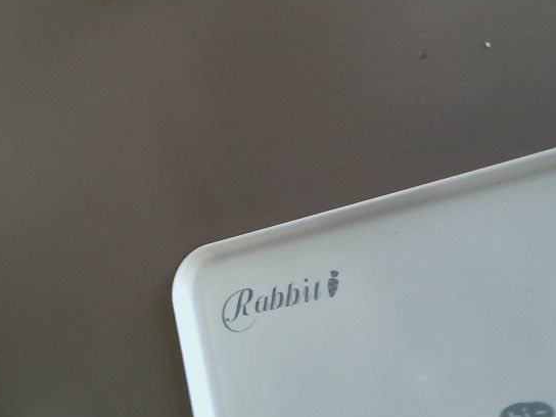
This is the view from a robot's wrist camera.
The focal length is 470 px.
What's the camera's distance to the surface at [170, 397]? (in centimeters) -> Looks like 34.3 cm.
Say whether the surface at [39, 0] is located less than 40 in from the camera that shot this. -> Yes
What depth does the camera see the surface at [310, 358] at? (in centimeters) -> It's roughly 30.9 cm from the lens.
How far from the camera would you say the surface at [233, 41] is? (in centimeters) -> Roughly 34.3 cm.
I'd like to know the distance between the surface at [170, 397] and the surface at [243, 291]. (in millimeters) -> My estimate is 96 mm.
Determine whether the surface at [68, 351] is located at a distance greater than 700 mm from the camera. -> No
